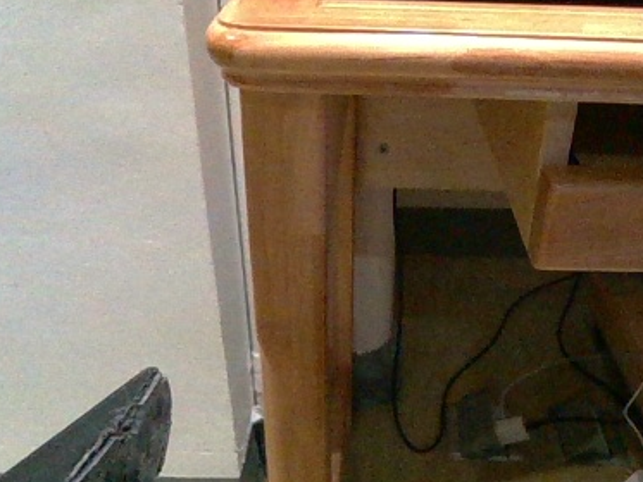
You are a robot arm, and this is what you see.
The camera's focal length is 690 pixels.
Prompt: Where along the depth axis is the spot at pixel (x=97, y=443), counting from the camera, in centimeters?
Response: 8.3cm.

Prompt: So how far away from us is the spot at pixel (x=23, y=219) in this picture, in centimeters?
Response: 69.2cm.

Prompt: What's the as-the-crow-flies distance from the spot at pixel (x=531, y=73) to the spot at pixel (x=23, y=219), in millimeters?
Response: 566mm.

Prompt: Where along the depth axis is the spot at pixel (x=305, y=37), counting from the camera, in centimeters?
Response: 27.6cm.

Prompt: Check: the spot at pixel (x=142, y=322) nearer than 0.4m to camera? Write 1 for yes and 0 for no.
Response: 0

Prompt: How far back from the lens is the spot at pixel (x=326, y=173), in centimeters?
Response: 33.5cm.

